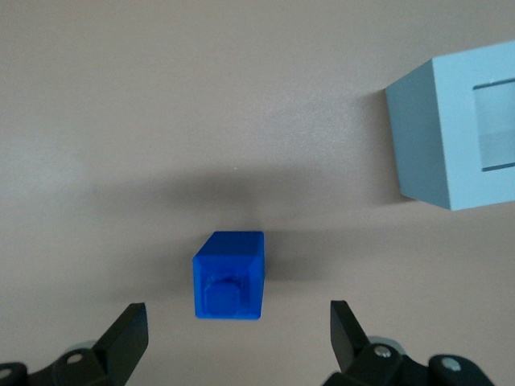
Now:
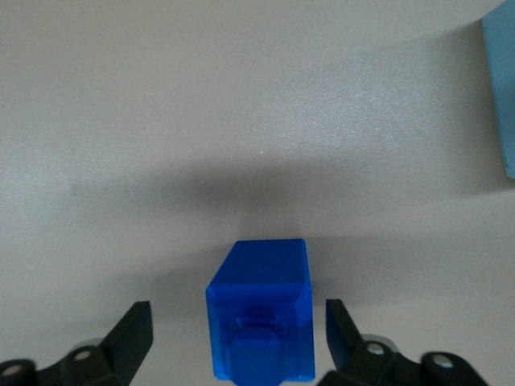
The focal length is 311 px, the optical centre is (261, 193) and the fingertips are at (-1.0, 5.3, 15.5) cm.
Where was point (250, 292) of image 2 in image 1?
[221, 260]
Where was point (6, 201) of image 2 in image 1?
[39, 194]
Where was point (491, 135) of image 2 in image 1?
[391, 165]
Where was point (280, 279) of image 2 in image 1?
[242, 253]
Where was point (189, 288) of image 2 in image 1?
[178, 265]
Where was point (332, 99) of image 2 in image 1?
[286, 134]
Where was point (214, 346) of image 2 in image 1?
[197, 295]
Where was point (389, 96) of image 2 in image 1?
[325, 134]
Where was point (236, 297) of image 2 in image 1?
[213, 263]
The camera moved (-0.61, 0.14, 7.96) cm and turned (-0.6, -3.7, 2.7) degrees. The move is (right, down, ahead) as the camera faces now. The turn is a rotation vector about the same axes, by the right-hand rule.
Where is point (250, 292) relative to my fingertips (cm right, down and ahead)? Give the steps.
Same point in image 1: (221, 260)
Lens distortion: small
With the camera's turn undone = (221, 260) rotated by (0.6, 3.7, -2.7) degrees = (244, 258)
Disparity in y = 258 - 292 = -34 px
Pixels from centre = 258 - 193 = 65 px
Depth = (focal length * move down - pixels from centre * move ahead) / disparity = (311 * 0.14 - 65 * 7.96) / (-34) = (43.54 - 517.4) / (-34) = -473.86 / (-34) = 13.9 cm
Right of the camera = (x - centre x) * depth / focal length = (250 - 261) * 13.9 / 311 = -0.5 cm
Down from the camera = (y - centre y) * depth / focal length = (292 - 193) * 13.9 / 311 = 4.4 cm
From the fingertips = (right, down, depth) - fingertips = (-0.5, 4.4, 13.9) - (-1.0, 5.3, 15.5) = (0.5, -0.9, -1.6) cm
Would the fingertips close on that exact spot? maybe
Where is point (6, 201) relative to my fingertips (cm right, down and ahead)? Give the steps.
Same point in image 1: (39, 194)
Lens distortion: small
With the camera's turn undone = (39, 194) rotated by (0.6, 3.7, -2.7) degrees = (68, 200)
Disparity in x = 68 - 6 = 62 px
Pixels from centre = 68 - 261 = -193 px
Depth = (focal length * move right - pixels from centre * move ahead) / disparity = (311 * (-0.61) - (-193) * 7.96) / 62 = (-189.71 - (-1536.28)) / 62 = 1346.57 / 62 = 21.7 cm
Right of the camera ≈ -18.0 cm
Down from the camera ≈ 0.6 cm
From the fingertips = (right, down, depth) - fingertips = (-18.0, 0.6, 21.7) - (-1.0, 5.3, 15.5) = (-17.0, -4.7, 6.2) cm
Would the fingertips close on that exact spot? no
